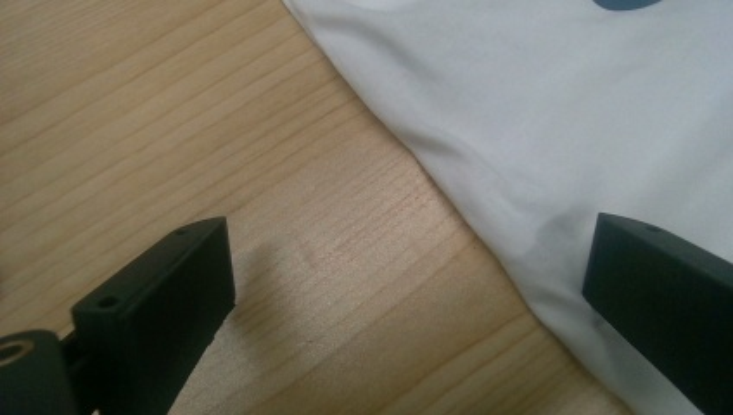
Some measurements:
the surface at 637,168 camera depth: 4.2 inches
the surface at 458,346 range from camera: 3.9 inches
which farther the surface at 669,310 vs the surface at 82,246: the surface at 82,246
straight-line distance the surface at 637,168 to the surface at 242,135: 4.7 inches
